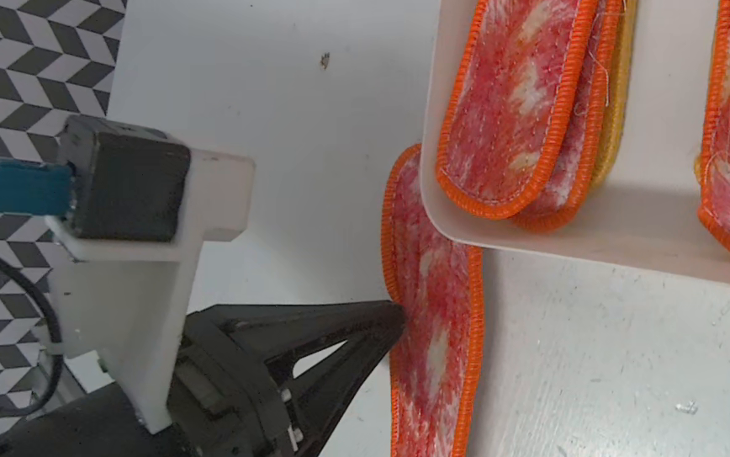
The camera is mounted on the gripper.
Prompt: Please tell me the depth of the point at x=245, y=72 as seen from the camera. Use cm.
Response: Approximately 44.7cm

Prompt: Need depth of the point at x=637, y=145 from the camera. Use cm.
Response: Approximately 20.4cm

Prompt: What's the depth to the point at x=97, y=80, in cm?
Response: Approximately 68.5cm

